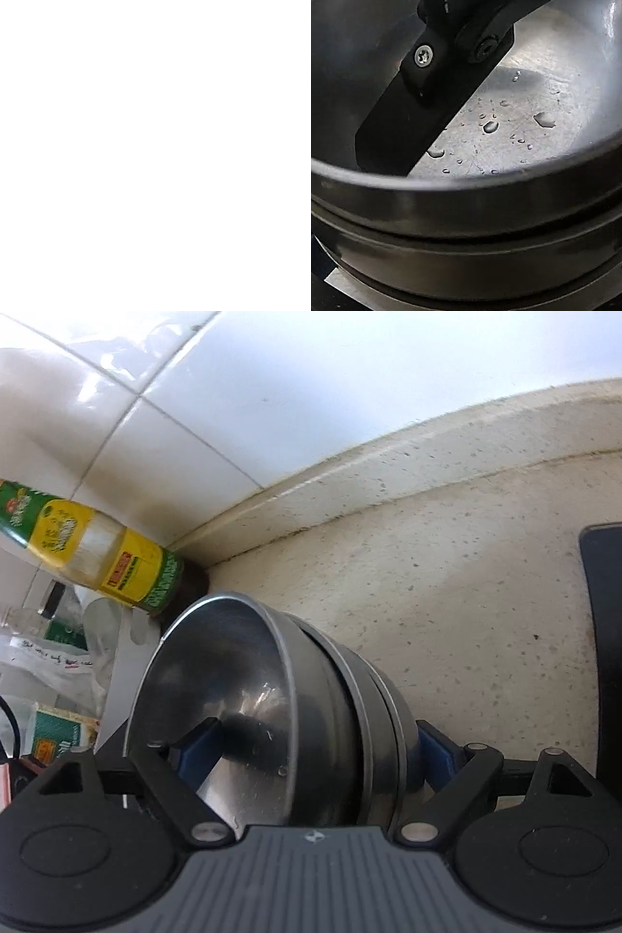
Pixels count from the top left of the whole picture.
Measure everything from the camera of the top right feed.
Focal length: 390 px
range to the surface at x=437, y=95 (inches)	4.4
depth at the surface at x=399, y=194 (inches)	2.4
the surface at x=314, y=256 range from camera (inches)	4.2
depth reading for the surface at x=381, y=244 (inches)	2.9
